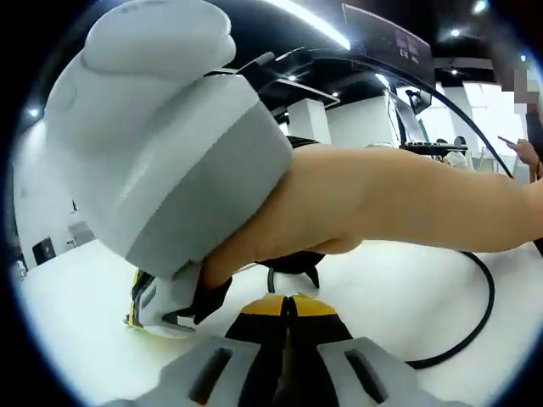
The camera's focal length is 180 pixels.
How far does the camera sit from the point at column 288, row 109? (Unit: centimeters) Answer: Somewhere near 435.9 centimeters.
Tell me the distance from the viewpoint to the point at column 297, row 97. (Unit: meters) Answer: Roughly 4.008 meters.
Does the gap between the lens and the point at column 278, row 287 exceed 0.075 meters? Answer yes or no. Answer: Yes
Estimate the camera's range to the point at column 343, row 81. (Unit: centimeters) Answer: Looks like 329.3 centimeters.
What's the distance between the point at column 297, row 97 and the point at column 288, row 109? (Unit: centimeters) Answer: About 47.3 centimeters apart.
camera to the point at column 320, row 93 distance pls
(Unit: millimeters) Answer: Approximately 3764 millimeters.
